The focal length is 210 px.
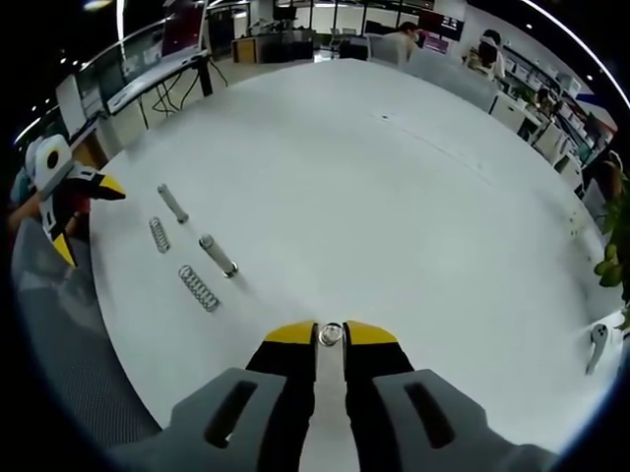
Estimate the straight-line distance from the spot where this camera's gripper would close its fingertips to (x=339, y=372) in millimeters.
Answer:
54

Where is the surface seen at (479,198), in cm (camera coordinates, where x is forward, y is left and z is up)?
(26.0, -24.9, 5.5)

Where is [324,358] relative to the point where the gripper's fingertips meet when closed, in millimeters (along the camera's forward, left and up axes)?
(21, 3, -40)

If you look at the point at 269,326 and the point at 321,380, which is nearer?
the point at 321,380

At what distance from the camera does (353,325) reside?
0.100 meters

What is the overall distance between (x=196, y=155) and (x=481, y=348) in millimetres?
473

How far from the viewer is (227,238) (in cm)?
20.4

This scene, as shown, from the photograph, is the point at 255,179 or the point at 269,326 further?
the point at 255,179

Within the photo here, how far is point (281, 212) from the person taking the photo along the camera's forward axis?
22.5cm

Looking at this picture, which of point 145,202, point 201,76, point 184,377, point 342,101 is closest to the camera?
point 184,377

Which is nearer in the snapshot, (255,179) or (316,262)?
(316,262)

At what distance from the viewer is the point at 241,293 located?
0.571 ft

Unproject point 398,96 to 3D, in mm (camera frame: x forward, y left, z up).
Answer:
(464, -209, 378)

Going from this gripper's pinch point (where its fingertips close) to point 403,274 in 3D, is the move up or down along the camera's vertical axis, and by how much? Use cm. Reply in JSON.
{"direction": "up", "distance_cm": 2.1}

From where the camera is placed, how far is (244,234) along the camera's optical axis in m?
0.208

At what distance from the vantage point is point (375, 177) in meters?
0.263

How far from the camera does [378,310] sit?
0.559 ft

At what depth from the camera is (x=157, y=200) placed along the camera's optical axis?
233 mm

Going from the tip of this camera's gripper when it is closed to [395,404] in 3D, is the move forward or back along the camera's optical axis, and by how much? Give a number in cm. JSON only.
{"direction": "back", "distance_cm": 8.4}

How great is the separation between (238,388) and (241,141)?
34.4cm

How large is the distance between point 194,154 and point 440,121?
541 millimetres

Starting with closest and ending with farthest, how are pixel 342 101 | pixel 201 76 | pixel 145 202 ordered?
pixel 145 202
pixel 342 101
pixel 201 76

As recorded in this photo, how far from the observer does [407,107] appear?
0.423 m

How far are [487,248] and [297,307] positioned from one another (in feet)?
0.800

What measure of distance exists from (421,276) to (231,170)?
0.271 m

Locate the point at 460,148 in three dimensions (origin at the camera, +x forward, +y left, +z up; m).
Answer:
(0.337, -0.283, 0.173)

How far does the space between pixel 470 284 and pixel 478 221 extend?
0.105 metres
